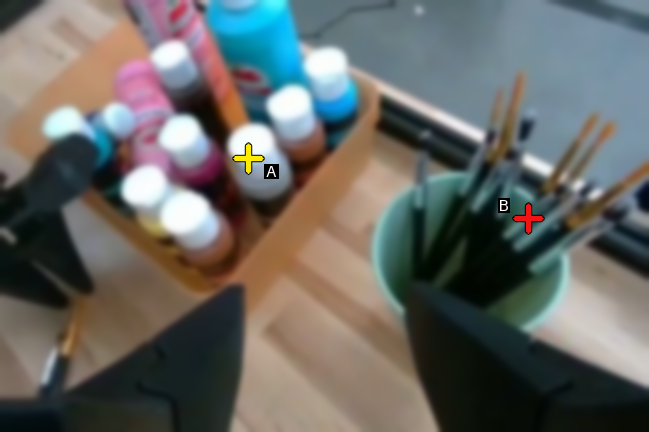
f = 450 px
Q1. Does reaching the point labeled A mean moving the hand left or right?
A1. Left for the point labeled A.

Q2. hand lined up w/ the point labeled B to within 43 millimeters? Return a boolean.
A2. false

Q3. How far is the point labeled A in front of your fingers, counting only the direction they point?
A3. Still 157 millimeters.

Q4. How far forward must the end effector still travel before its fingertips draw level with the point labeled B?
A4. Looks like 91 millimeters.

